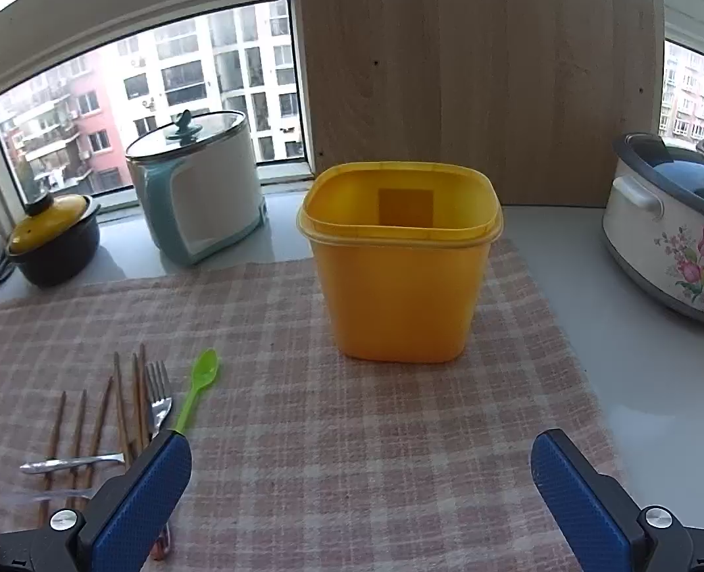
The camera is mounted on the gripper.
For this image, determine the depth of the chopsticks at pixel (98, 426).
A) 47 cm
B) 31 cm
B)
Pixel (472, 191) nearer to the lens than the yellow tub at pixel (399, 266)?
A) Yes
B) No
B)
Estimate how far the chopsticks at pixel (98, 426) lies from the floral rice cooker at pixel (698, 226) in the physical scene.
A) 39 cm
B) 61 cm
B)
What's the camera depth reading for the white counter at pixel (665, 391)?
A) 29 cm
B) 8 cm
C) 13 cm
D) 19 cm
A)
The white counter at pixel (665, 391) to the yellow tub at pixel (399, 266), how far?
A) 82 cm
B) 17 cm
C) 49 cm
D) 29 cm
D)
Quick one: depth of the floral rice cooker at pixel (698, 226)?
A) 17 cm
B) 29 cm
B)
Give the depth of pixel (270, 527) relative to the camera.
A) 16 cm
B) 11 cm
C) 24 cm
C)
